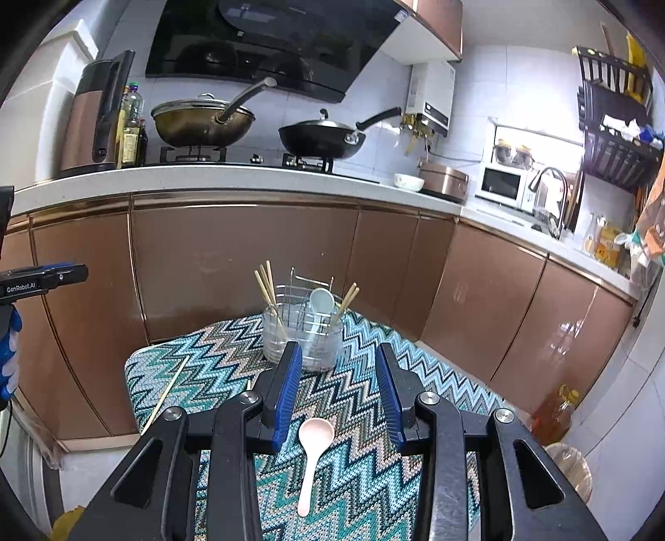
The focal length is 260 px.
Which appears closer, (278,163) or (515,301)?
(515,301)

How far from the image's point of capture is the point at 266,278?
441 mm

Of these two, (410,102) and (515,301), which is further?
(410,102)

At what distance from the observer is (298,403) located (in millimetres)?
383

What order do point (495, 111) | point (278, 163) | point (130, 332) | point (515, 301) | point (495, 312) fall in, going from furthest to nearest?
point (495, 111) → point (278, 163) → point (495, 312) → point (515, 301) → point (130, 332)

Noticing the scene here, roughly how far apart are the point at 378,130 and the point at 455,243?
2.567 ft

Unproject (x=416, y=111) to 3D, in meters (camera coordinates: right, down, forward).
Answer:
(0.463, -1.022, 1.227)

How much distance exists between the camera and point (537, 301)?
2.588 feet

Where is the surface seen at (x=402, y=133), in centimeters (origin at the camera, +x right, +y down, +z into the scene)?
(40.0, -93.2, 137.4)

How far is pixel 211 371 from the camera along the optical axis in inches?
15.69

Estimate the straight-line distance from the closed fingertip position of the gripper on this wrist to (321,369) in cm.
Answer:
35.2

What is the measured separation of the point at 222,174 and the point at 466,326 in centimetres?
111.5

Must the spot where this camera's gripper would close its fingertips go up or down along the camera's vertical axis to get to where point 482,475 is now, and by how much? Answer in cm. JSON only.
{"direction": "down", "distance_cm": 2.5}

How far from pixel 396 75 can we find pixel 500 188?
94.1 centimetres

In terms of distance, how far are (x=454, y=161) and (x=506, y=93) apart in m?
0.679

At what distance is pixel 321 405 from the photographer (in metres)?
0.387

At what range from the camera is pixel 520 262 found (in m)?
0.834

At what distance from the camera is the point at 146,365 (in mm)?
357

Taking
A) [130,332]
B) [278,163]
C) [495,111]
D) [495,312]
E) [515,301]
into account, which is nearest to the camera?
[130,332]

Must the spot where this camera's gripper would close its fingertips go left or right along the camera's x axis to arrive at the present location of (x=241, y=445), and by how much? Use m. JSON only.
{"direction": "left", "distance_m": 0.028}

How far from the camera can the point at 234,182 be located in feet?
1.480

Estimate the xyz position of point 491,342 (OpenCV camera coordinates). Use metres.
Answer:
(0.677, 0.265, 0.972)

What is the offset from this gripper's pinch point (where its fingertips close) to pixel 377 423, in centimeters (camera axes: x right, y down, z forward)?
(6.2, 19.0, 23.7)

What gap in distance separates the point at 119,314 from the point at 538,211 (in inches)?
71.05

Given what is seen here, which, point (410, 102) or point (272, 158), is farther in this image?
point (410, 102)

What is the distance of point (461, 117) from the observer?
1.365 meters

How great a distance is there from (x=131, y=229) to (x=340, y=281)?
0.572 meters
